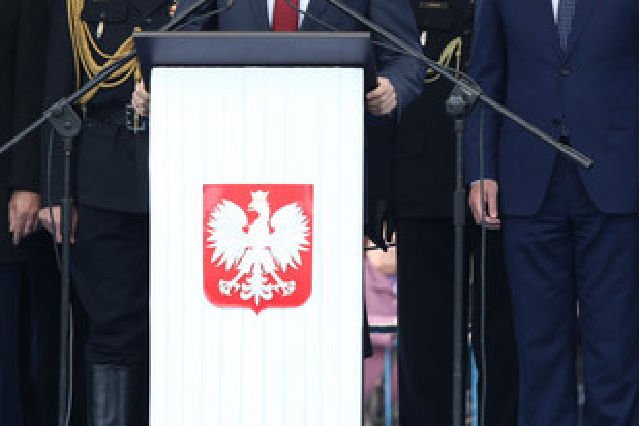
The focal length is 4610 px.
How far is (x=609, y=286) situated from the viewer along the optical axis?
624 inches

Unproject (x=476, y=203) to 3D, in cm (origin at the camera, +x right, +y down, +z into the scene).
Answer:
(55, -3, 1623)

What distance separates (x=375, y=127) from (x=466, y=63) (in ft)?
2.08

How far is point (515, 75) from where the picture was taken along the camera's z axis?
16.2 meters

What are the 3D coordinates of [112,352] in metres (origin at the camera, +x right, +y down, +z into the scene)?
(-0.71, 0.48, 15.87)

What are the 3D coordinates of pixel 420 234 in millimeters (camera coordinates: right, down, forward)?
(384, 82, 17482)

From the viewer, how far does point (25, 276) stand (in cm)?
1750

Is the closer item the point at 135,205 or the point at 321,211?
the point at 321,211

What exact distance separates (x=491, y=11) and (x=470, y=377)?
4.25 m

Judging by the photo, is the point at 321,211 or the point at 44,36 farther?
the point at 44,36

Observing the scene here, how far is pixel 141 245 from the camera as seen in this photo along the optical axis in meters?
16.2

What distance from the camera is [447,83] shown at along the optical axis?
17.4 meters

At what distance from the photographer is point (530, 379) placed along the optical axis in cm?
1595

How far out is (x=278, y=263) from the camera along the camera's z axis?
43.2ft

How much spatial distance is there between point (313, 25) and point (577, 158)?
5.57 feet

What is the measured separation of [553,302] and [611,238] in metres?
0.30

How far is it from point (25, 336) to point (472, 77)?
242cm

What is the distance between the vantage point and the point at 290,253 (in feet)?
43.1

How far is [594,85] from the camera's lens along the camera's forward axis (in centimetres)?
1596

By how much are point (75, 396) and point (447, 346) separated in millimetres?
1441

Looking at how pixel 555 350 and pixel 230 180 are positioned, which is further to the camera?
pixel 555 350
